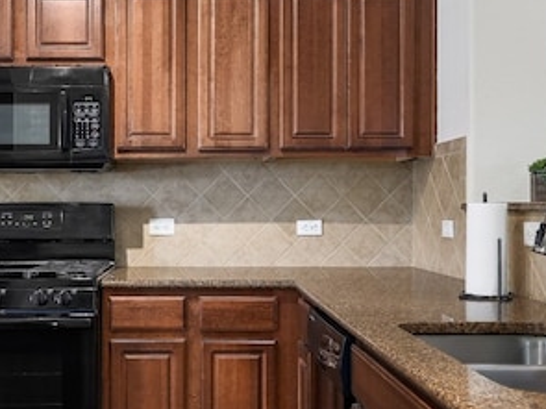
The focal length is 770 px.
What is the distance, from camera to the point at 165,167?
3621 millimetres

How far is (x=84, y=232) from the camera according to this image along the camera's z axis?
3.51 metres

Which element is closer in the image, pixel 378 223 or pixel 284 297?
pixel 284 297

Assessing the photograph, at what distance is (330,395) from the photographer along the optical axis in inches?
88.5

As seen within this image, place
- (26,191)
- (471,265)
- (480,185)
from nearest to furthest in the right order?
(471,265)
(480,185)
(26,191)

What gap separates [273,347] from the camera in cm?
301

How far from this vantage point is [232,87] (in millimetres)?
3281

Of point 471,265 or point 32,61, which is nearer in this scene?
point 471,265

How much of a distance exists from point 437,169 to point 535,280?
1.00m

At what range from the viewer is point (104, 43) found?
326 centimetres

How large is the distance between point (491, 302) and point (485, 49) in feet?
3.34

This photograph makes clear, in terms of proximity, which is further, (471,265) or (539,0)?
(539,0)

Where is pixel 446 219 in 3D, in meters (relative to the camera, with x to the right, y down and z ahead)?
(0.71, 0.06, 3.17)

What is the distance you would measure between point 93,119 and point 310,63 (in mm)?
931

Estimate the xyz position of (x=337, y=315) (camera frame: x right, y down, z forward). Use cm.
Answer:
(17, 30, 205)

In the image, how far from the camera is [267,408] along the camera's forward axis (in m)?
3.01

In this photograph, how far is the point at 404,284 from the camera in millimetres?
2880

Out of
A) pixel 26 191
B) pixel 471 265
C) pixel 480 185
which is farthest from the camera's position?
pixel 26 191

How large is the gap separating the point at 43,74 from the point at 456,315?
2017mm

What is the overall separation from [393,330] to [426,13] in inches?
75.8

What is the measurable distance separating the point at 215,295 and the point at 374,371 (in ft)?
4.66

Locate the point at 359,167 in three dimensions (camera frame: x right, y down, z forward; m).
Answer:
(0.41, -0.17, 3.67)

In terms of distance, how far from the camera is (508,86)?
2861 millimetres
